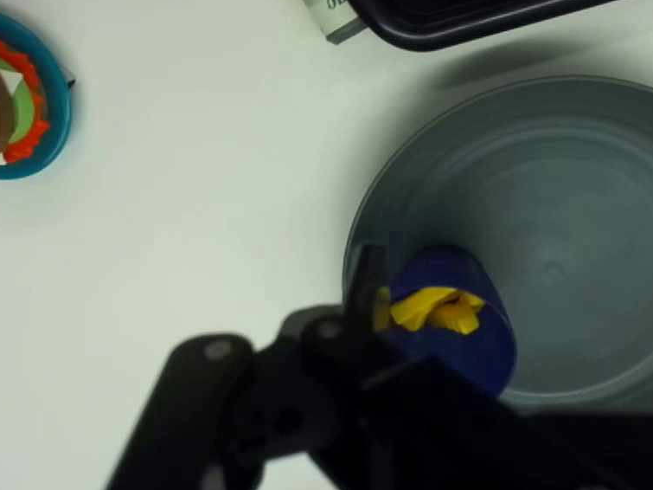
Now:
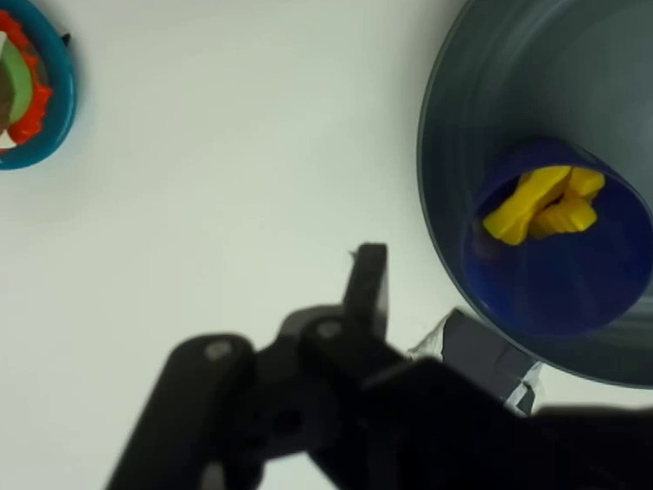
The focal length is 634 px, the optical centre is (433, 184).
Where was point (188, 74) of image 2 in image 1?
[169, 133]
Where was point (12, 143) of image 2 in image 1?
[4, 161]
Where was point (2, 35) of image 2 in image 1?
[18, 76]
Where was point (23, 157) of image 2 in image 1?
[11, 172]
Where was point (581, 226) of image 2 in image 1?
[464, 330]
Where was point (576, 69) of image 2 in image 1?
[489, 199]
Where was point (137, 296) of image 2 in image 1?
[78, 306]
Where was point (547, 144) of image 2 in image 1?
[455, 254]
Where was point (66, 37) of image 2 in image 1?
[71, 82]
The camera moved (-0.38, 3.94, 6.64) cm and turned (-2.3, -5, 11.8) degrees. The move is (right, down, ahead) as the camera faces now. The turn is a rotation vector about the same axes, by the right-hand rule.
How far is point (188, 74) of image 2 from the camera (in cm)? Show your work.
In image 1: (169, 133)
Lens distortion: small
Corrected for the turn = (169, 133) rotated by (2.3, 5, -11.8) degrees = (224, 157)
Parallax in y = 157 - 74 = 83 px
Pixels from centre = 157 - 184 = -27 px
Depth = (focal length × move down - pixels from centre × move ahead) / parallax = (634 × 3.94 - (-27) × 6.64) / 83 = (2497.96 - (-179.28)) / 83 = 2677.24 / 83 = 32.3 cm
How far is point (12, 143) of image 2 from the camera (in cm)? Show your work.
In image 1: (4, 161)
Lens distortion: small
Corrected for the turn = (4, 161) rotated by (2.3, 5, -11.8) degrees = (82, 216)
Parallax in y = 216 - 143 = 73 px
Pixels from centre = 216 - 184 = 32 px
Depth = (focal length × move down - pixels from centre × move ahead) / parallax = (634 × 3.94 - 32 × 6.64) / 73 = (2497.96 - 212.48) / 73 = 2285.48 / 73 = 31.3 cm
